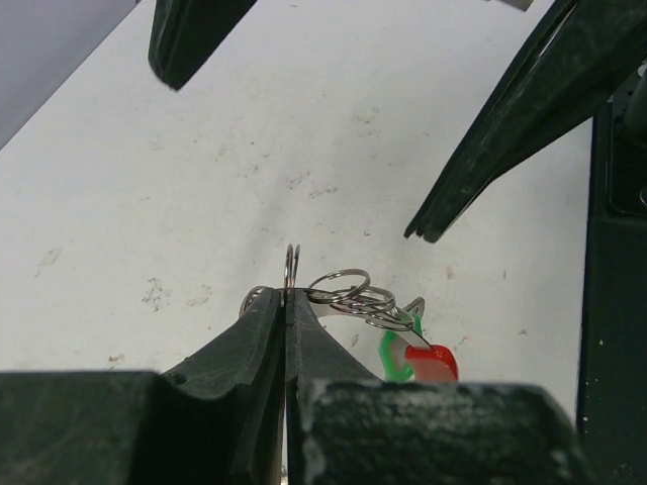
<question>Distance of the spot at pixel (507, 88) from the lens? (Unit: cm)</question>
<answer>about 10.3 cm</answer>
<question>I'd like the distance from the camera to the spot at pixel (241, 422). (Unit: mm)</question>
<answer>about 62 mm</answer>
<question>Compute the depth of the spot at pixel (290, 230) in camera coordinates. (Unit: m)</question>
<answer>about 0.418 m</answer>
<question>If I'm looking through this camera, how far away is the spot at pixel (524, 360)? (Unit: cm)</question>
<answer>about 32.2 cm</answer>
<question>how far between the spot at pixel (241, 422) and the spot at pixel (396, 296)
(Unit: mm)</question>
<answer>about 311 mm</answer>
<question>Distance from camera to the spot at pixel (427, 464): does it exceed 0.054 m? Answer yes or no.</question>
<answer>no</answer>
